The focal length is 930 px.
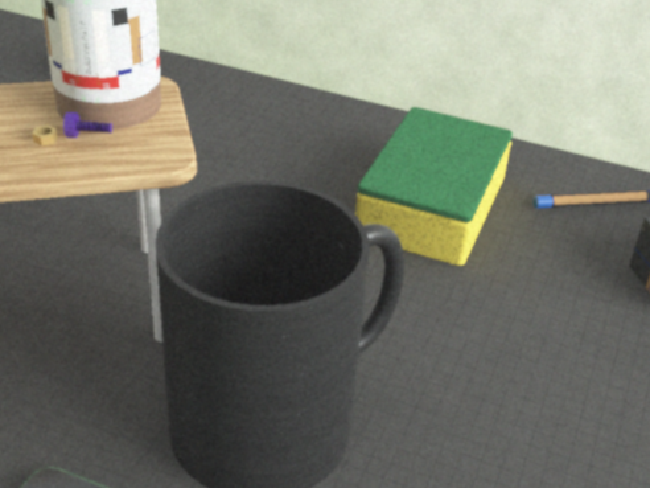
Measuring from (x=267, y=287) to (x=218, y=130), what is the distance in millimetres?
246

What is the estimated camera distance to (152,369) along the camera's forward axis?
479mm

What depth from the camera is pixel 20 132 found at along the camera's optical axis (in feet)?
1.47

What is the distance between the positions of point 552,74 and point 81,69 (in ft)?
2.09

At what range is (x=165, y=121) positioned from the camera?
463mm

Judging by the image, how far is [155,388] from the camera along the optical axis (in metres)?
0.47

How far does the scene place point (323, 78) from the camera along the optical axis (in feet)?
3.51

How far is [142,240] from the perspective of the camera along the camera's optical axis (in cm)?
55.0

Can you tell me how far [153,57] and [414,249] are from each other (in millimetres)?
200

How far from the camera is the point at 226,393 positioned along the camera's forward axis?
0.38 m

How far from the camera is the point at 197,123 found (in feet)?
2.22

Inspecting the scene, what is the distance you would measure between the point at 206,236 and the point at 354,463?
12.7cm

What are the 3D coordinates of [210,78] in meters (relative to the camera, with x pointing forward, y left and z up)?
(0.730, 0.089, 0.128)

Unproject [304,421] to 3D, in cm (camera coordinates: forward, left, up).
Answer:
(39.3, 0.9, -7.5)
